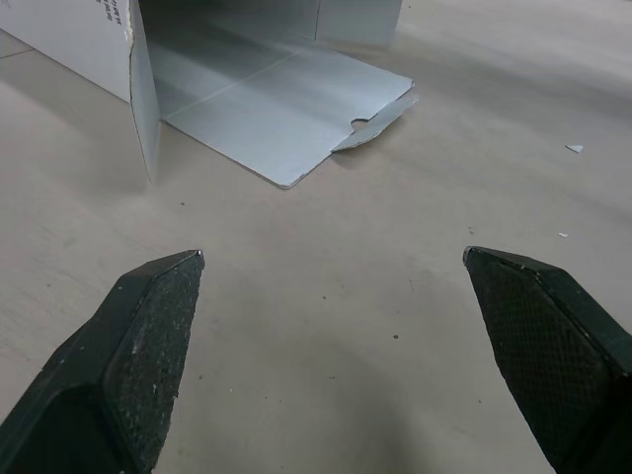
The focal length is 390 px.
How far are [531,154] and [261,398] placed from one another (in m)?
0.204

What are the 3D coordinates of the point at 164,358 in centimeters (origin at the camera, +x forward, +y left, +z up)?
(7.3, 2.9, -2.3)

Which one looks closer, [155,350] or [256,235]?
[155,350]

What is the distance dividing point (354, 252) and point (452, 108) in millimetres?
150

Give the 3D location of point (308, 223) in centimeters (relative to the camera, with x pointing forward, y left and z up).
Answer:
(16.8, 0.4, 0.5)

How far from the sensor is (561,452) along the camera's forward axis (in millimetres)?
66

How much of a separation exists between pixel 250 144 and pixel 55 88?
4.65 inches

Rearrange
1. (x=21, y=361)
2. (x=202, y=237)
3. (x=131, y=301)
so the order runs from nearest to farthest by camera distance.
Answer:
(x=131, y=301) < (x=21, y=361) < (x=202, y=237)

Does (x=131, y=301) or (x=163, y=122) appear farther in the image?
(x=163, y=122)

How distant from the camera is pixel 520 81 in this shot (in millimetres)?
297

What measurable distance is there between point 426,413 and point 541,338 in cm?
5.7

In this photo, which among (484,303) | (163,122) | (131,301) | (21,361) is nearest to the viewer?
(131,301)

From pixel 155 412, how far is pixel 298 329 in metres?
0.067

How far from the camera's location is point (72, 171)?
173mm

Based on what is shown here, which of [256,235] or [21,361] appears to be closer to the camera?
[21,361]

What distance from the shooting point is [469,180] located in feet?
0.665

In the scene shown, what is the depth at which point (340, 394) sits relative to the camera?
0.119m

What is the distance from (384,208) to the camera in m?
0.180

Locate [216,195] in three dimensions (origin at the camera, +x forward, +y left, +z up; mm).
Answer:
(174, 45, 18)

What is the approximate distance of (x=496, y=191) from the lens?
7.84 inches

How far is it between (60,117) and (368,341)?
19.0 centimetres

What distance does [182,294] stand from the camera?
86mm

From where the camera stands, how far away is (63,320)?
12.5 cm
